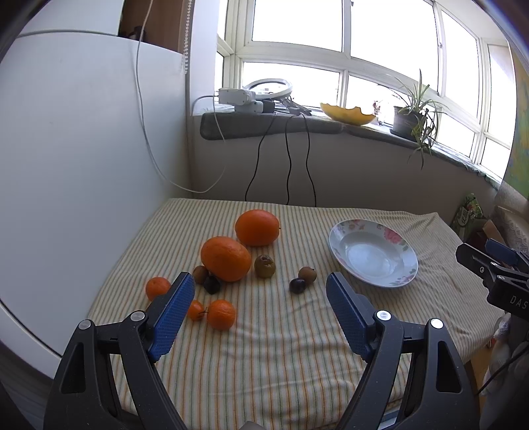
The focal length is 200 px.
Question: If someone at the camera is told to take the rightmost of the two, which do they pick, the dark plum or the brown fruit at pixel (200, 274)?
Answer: the dark plum

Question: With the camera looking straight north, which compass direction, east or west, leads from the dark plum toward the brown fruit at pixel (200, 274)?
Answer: west

